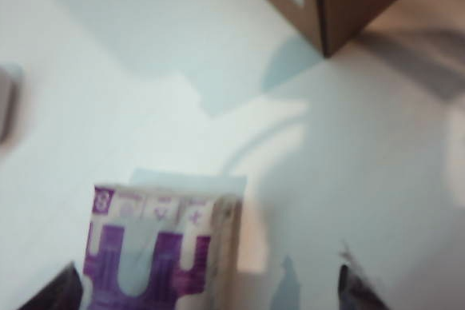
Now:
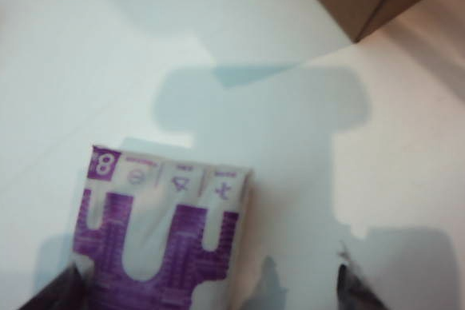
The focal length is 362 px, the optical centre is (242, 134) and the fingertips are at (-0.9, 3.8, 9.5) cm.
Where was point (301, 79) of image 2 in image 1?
[279, 99]
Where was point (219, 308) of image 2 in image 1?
out of view
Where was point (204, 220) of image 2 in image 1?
[181, 244]
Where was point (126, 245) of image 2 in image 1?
[120, 267]
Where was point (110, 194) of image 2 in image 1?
[105, 226]
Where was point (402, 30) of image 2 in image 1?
[377, 37]
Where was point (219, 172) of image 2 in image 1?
[192, 202]
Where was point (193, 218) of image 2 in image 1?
[172, 243]
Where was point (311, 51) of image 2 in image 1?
[287, 71]
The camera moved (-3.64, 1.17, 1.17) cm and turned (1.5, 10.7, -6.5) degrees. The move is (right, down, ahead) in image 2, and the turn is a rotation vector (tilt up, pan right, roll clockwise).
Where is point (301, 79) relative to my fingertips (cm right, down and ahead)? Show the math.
Same point in image 1: (279, 99)
Lens distortion: small
Without the rotation = (279, 99) rotated by (-1.5, -10.7, 6.5) degrees = (215, 109)
Shift in x = 215 - 301 = -86 px
Pixels from centre = 215 - 242 = -27 px
Depth = (focal length * move right - pixels from centre * move ahead) / shift = (362 * (-3.64) - (-27) * 1.17) / (-86) = (-1317.68 - (-31.59)) / (-86) = -1286.09 / (-86) = 15.0 cm
Right of the camera = (x - centre x) * depth / focal length = (301 - 242) * 15.0 / 362 = 2.4 cm
Down from the camera = (y - centre y) * depth / focal length = (79 - 134) * 15.0 / 362 = -2.3 cm
From the fingertips = (right, down, depth) - fingertips = (2.4, -2.3, 15.0) - (-0.9, 3.8, 9.5) = (3.3, -6.1, 5.5) cm
Between the fingers? no
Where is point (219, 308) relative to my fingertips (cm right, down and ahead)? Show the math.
Same point in image 1: out of view, so can't triangulate
Depth by eye ~ 10.1 cm
Right of the camera = (x - centre x) * depth / focal length = (219 - 242) * 10.1 / 362 = -0.6 cm
Down from the camera = (y - centre y) * depth / focal length = (308 - 134) * 10.1 / 362 = 4.9 cm
From the fingertips = (right, down, depth) - fingertips = (-0.6, 4.9, 10.1) - (-0.9, 3.8, 9.5) = (0.3, 1.1, 0.6) cm
Between the fingers? maybe
